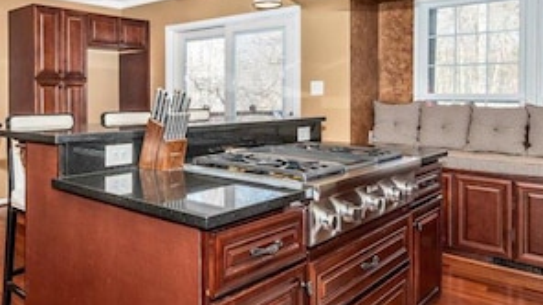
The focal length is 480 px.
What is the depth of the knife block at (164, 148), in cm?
204.1
